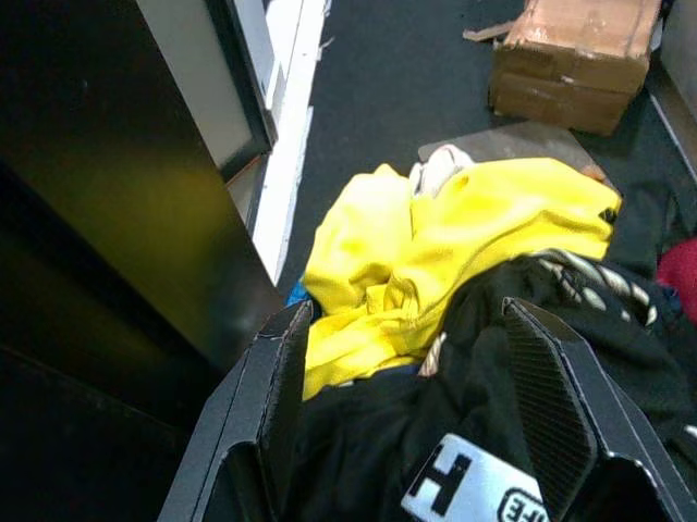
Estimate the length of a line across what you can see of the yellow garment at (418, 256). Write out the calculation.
Actual size ≈ 20.7 cm
Endpoints: (310, 293), (613, 191)
Size in pixels = √((613 − 310)² + (293 − 191)²) = 320 px
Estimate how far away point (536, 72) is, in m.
0.915
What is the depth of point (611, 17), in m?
0.899
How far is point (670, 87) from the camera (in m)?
0.964
